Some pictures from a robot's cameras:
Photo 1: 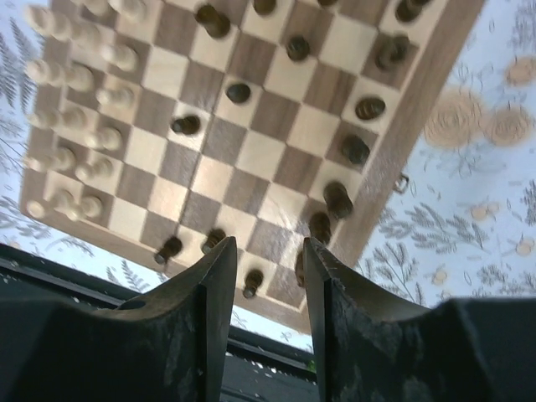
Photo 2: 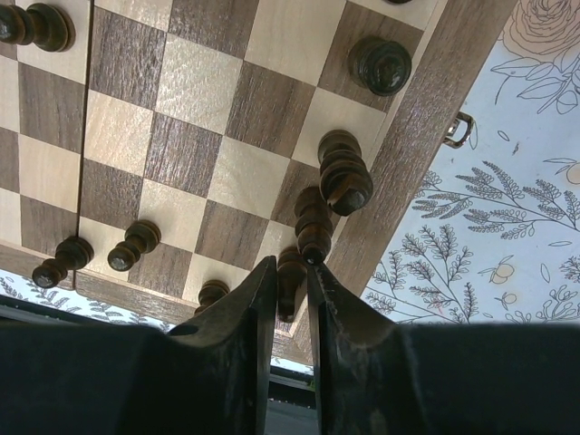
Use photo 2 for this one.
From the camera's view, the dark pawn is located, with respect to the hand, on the left.
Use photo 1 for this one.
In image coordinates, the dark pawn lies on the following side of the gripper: left.
